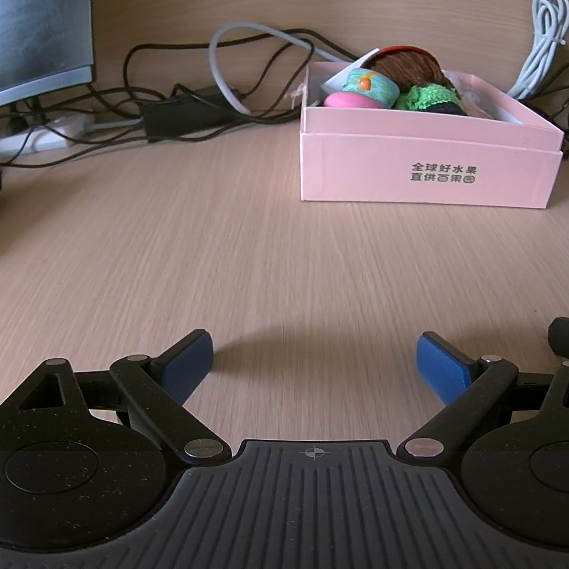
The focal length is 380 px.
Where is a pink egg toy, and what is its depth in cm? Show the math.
Location: (338, 100)
Edges: (325, 99), (377, 100)
Size in the image = sqrt((377 - 325)^2 + (100 - 99)^2) = 52 px
Physical size ≈ 3.5 cm
Distance from the camera = focal length * physical size / size in the image = 380 * 3.5 / 52 = 25.6 cm
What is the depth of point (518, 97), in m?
0.388
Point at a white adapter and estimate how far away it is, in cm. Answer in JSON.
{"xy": [71, 125], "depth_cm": 37.1}
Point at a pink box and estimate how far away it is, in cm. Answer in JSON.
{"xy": [358, 154], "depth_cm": 23.8}
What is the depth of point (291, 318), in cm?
17.7
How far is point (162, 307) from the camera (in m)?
0.180
